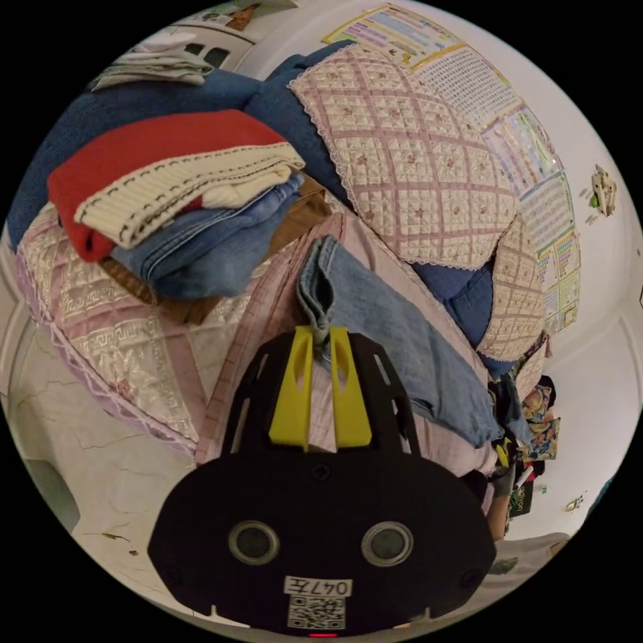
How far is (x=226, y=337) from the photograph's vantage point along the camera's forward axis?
241 millimetres

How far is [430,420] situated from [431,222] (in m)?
0.740

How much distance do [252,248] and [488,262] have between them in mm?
1257

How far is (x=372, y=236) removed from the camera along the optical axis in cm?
70.1

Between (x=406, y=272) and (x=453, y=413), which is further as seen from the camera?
(x=406, y=272)

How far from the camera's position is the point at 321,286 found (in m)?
0.369

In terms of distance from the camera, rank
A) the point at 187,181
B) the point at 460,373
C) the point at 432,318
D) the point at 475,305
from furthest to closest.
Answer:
the point at 475,305 > the point at 432,318 > the point at 460,373 > the point at 187,181

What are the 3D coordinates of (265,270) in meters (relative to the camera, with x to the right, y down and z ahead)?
(-0.103, -0.101, 0.322)

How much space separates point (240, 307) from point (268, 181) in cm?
23.4

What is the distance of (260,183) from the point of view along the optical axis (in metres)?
0.257

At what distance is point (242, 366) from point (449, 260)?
3.043ft

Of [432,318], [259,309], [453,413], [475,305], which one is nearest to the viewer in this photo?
[259,309]

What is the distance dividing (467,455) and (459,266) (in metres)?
0.867

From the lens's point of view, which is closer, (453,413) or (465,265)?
(453,413)

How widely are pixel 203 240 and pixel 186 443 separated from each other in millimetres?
249

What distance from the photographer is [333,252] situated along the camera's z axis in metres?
0.431

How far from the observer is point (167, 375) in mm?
183

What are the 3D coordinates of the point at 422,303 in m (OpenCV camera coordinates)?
(0.407, -0.095, 0.712)

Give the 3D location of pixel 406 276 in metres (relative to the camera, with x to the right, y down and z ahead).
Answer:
(0.341, -0.205, 0.718)

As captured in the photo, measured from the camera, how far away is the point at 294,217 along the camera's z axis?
1.366 ft

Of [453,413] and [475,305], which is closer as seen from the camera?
[453,413]

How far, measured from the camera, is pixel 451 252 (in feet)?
2.355

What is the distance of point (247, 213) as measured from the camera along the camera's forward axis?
0.241 m
